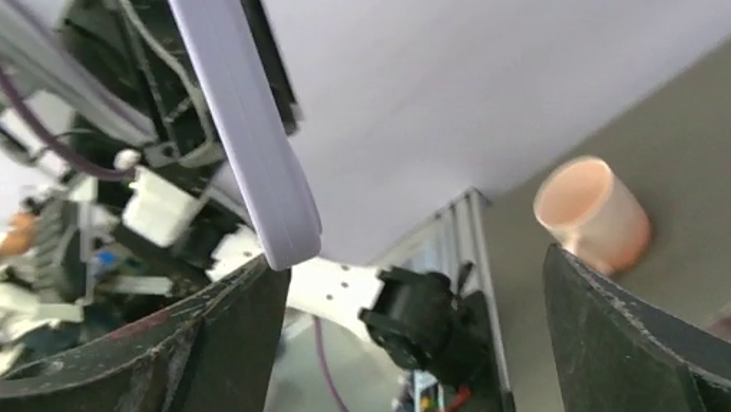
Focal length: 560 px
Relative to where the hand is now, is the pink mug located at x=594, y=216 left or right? right
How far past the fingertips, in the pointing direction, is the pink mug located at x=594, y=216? 23.4 centimetres
